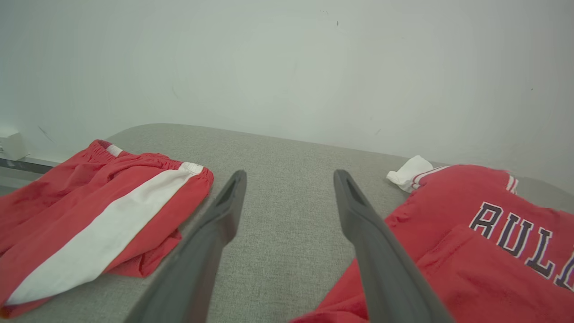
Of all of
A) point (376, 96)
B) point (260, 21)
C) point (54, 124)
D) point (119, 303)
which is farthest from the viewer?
point (54, 124)

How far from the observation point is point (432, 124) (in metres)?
0.614

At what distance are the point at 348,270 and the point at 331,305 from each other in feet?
0.138

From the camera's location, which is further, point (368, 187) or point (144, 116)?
point (144, 116)

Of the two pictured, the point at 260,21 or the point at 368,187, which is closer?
the point at 368,187

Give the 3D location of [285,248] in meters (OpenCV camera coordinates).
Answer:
(-0.001, 0.081, 0.219)

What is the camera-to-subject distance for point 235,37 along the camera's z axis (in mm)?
531

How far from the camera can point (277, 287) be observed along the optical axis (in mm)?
188

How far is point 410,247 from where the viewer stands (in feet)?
0.756

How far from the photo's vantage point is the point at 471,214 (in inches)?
9.66

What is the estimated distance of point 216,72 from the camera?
571 mm

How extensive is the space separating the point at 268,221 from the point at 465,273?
0.635 ft

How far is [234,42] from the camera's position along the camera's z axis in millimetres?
537

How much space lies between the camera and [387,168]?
0.403 metres

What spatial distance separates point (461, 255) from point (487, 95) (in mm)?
602

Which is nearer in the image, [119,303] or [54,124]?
[119,303]

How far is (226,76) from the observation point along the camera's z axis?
576 millimetres

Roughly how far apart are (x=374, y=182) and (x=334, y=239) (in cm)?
15.2

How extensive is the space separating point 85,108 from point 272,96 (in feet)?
1.873

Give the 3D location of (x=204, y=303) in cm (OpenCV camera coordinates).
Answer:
(-2.5, 4.1, 6.4)

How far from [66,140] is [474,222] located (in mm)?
1058

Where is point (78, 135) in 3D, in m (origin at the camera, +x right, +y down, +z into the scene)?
(-0.677, -0.108, 0.674)

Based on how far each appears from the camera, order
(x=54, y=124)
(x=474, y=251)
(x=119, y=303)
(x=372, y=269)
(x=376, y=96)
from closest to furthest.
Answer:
(x=372, y=269) < (x=119, y=303) < (x=474, y=251) < (x=376, y=96) < (x=54, y=124)
